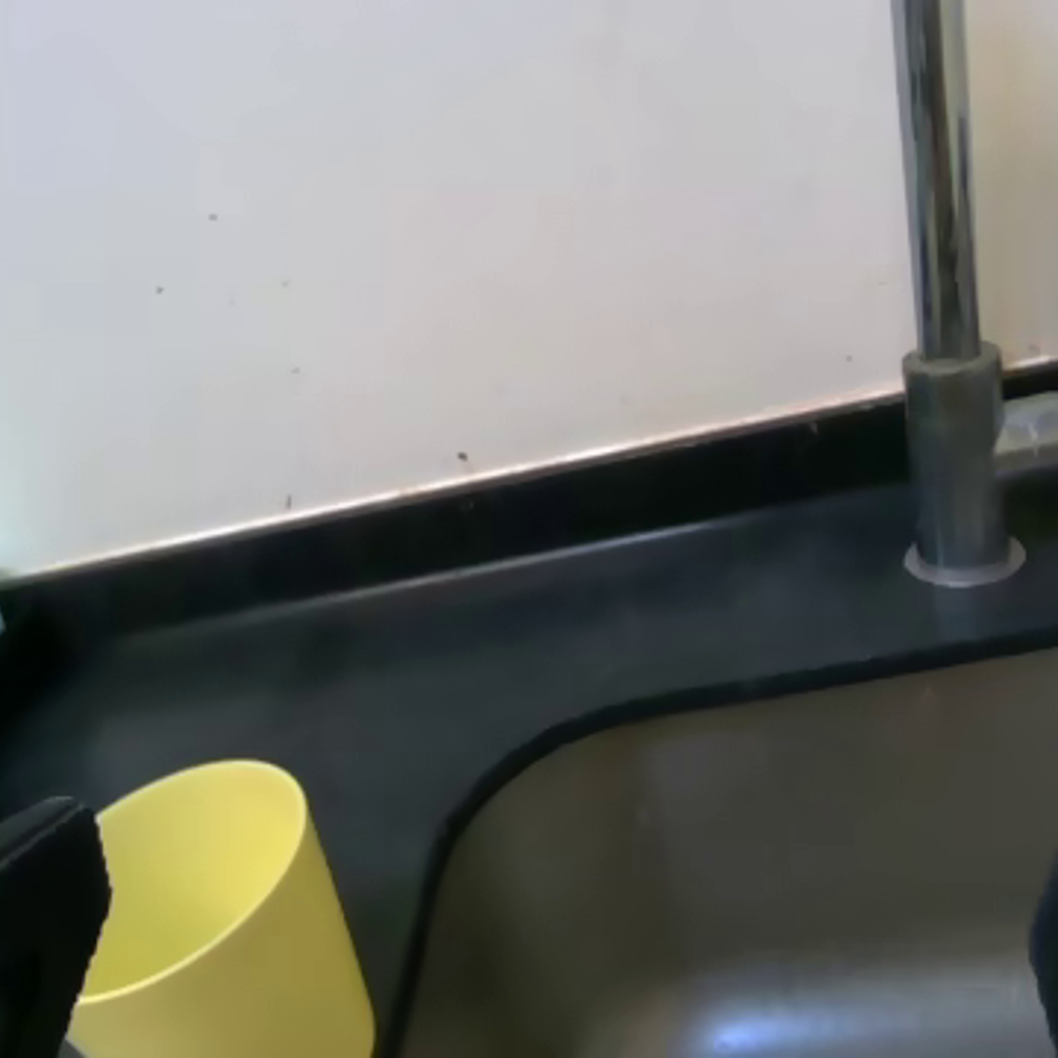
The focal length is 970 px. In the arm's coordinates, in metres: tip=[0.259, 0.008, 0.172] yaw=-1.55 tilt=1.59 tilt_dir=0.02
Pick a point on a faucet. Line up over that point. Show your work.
Faucet: pixel (944, 295)
Going straight down, the gripper lands: below the image
Error right in the image ≈ 0.129 m
Error up in the image ≈ 0.298 m
Image right, in the arm's axes = (cos(yaw), sin(yaw)) = (cos(-1.55), sin(-1.55)) = (0.021, -1.000)
Image up, in the arm's axes = (-sin(yaw), cos(yaw)) = (1.000, 0.021)
Move = error right × image right + error up × image up = 0.129 × (0.021, -1.000) + 0.298 × (1.000, 0.021) = (0.301, -0.123) m
Target = tip + move = (0.259, 0.008) + (0.301, -0.123) = (0.560, -0.115) m
Distance to move = √(0.301² + (-0.123)²) = 0.325 m
Lined up to begin with (within 0.02 m)? 0.325 ≥ 0.02, so no
